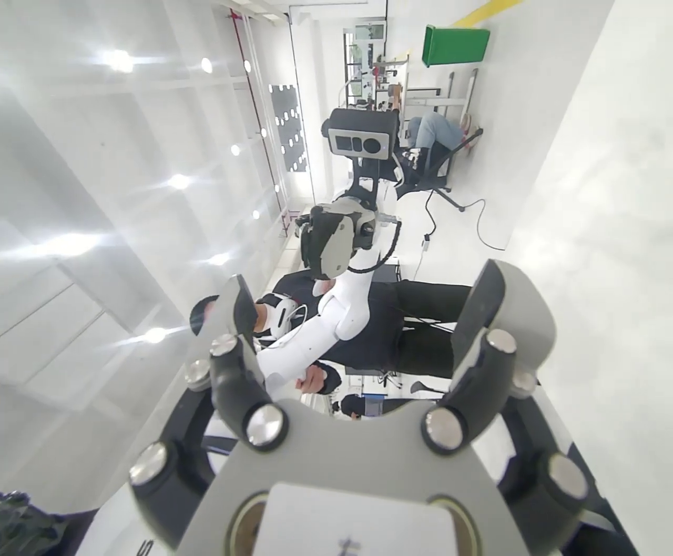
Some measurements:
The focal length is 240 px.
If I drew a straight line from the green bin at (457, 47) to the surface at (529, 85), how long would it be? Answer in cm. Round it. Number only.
85
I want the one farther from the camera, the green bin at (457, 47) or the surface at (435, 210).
surface at (435, 210)
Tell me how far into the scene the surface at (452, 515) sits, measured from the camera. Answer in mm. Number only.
46
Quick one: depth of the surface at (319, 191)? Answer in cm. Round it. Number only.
735
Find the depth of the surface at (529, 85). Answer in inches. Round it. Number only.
54
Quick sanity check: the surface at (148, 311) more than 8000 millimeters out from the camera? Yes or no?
No
